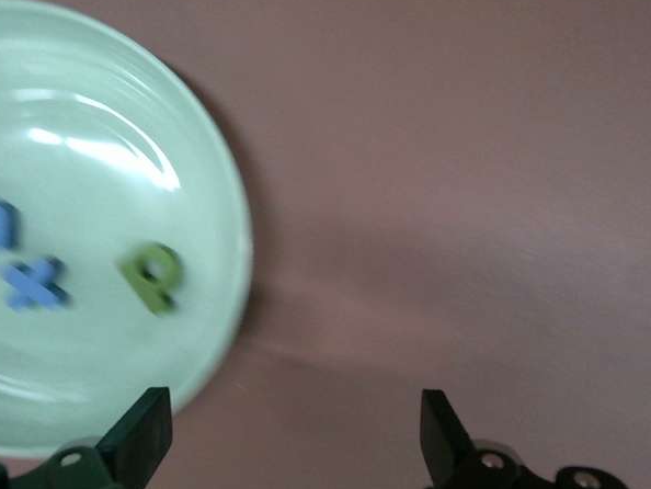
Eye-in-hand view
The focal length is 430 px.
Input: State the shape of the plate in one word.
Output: round
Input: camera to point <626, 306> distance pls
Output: 22.6 cm
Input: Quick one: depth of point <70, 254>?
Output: 20.6 cm
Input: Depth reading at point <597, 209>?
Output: 22.0 cm
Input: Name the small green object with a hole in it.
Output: a letter R
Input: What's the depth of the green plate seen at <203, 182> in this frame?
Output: 19.6 cm
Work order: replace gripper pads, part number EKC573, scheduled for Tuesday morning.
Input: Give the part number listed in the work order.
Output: EKC573
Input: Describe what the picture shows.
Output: A pale green plate holding a green letter and blue pieces sits on a brownish-pink surface, with two black gripper fingers at the bottom edge.
